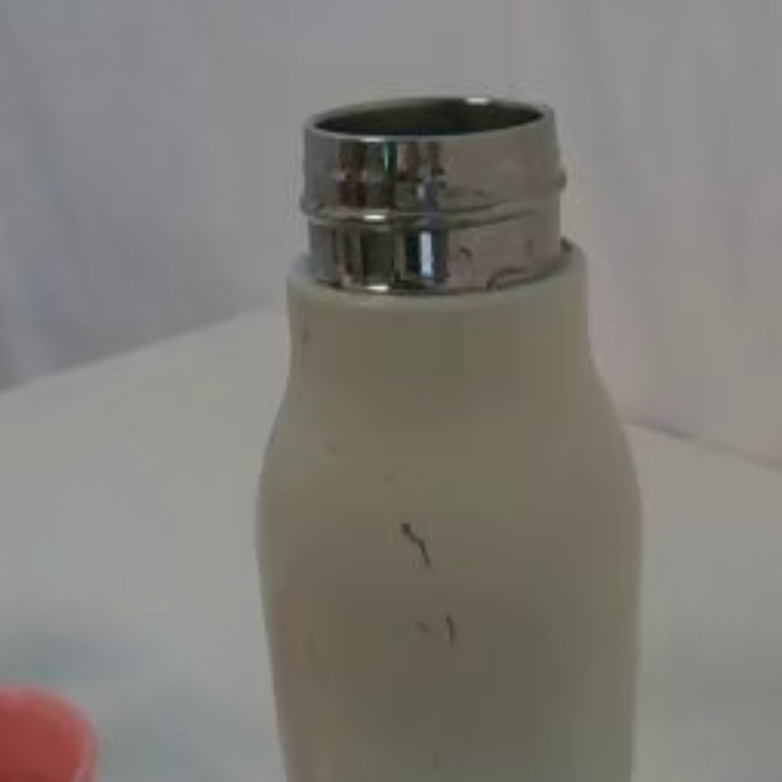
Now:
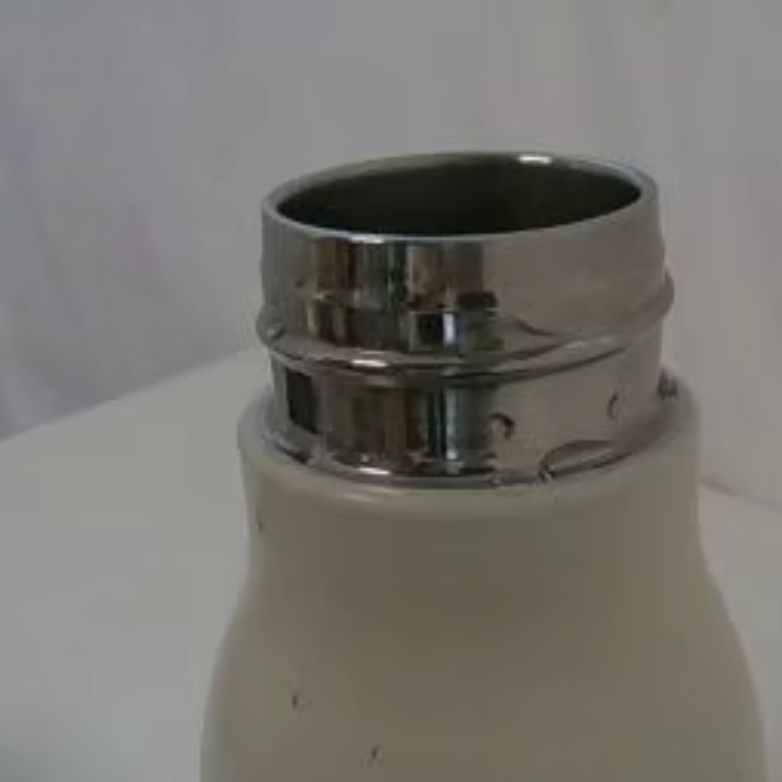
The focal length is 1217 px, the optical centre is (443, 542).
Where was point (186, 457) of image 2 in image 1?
[197, 401]
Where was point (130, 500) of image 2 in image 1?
[148, 436]
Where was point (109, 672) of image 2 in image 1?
[137, 573]
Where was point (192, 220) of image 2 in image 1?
[204, 189]
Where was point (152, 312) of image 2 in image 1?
[162, 275]
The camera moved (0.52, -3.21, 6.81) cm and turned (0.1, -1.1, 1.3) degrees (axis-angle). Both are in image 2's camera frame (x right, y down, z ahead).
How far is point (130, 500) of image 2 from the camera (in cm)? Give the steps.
Match in image 1: (148, 436)
Lens distortion: small
With the camera's turn undone = (148, 436) rotated by (-0.1, 1.1, -1.3) degrees = (170, 445)
Parallax in y = 445 - 500 = -55 px
Pixels from centre = 445 - 542 = -97 px
Depth = (focal length * move down - pixels from centre * move ahead) / parallax = (1217 * (-3.21) - (-97) * 6.81) / (-55) = (-3906.57 - (-660.57)) / (-55) = -3246 / (-55) = 59.0 cm
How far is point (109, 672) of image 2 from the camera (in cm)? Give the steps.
Match in image 1: (137, 573)
Lens distortion: small
With the camera's turn undone = (137, 573) rotated by (-0.1, 1.1, -1.3) degrees = (163, 582)
Parallax in y = 582 - 672 = -90 px
Pixels from centre = 582 - 542 = 40 px
Depth = (focal length * move down - pixels from centre * move ahead) / parallax = (1217 * (-3.21) - 40 * 6.81) / (-90) = (-3906.57 - 272.4) / (-90) = -4178.97 / (-90) = 46.4 cm
